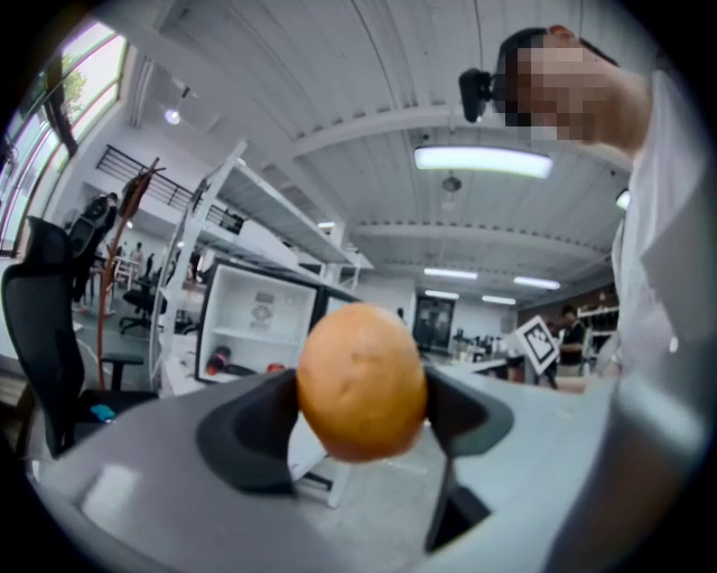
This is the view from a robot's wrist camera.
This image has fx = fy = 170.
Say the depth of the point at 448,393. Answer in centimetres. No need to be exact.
Maybe 8 cm.

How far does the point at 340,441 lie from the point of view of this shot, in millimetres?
The depth is 77 mm.

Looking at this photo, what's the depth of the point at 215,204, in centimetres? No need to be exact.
I'd estimate 395 cm.

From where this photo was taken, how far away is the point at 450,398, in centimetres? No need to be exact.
The point at 450,398 sits about 8 cm away.

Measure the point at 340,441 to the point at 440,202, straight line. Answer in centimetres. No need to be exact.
That's roughly 263 cm.

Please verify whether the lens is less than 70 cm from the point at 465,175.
nope

